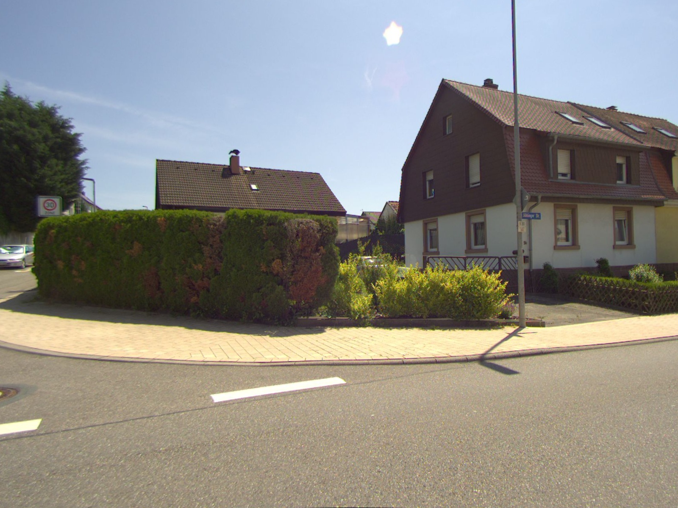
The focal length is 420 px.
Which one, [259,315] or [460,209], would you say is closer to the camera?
[259,315]

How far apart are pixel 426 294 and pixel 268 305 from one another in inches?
142

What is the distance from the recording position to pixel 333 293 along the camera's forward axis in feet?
32.7

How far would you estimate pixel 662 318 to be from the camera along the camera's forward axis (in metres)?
10.3

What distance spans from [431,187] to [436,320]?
12.8 m

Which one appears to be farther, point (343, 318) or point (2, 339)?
point (343, 318)

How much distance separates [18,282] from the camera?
1730cm

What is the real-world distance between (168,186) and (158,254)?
19.5 meters

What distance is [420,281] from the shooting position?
31.9ft

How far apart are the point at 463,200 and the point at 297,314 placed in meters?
12.3

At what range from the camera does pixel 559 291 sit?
14.4 meters

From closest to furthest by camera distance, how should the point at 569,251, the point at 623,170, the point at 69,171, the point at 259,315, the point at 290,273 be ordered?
the point at 259,315 → the point at 290,273 → the point at 569,251 → the point at 623,170 → the point at 69,171

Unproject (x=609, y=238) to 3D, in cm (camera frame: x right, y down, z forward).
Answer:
(1193, -68, 1789)

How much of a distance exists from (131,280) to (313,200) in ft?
71.1

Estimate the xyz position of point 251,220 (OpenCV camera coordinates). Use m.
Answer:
(-1.85, -0.67, 8.90)

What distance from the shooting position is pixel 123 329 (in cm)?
793

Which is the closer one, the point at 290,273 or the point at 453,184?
the point at 290,273

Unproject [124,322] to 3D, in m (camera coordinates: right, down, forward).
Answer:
(-4.30, 1.33, 8.57)

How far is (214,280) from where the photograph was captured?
9.07 m

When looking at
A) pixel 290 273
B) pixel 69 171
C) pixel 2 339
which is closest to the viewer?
pixel 2 339

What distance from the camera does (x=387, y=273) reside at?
31.4ft

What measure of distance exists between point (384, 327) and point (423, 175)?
1504 centimetres

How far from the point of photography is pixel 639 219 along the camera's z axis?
1867cm
